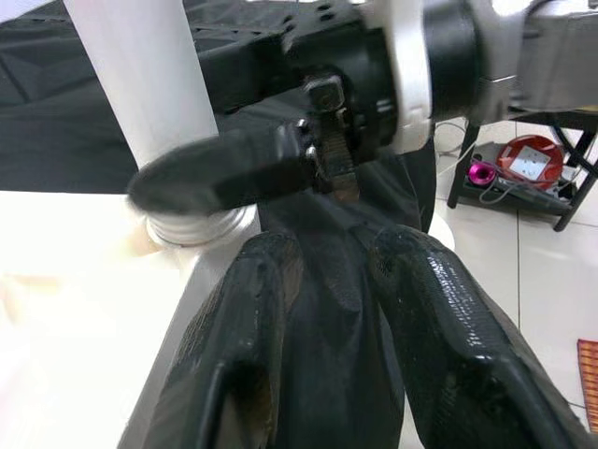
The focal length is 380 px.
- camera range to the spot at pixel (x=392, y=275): 3 inches
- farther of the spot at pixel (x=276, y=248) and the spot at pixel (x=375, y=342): The spot at pixel (x=375, y=342)
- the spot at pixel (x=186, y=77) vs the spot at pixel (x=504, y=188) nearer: The spot at pixel (x=186, y=77)
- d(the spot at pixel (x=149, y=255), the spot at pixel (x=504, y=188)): 41 inches
